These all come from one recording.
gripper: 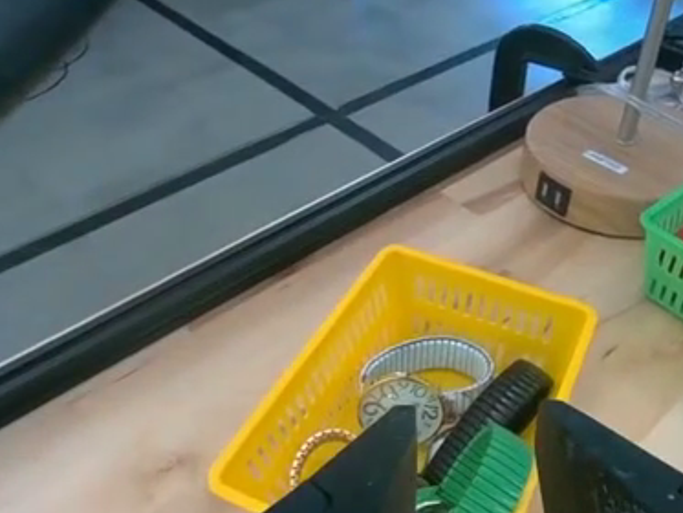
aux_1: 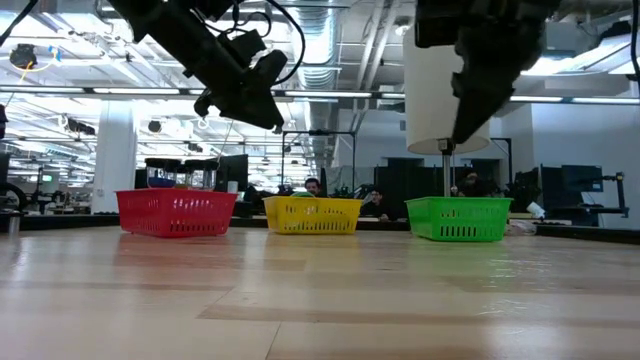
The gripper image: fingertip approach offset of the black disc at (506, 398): 140 mm
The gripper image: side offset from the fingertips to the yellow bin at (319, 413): 62 mm left
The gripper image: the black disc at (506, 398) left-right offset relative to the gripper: 24 mm right
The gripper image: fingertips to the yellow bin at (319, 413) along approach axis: 150 mm
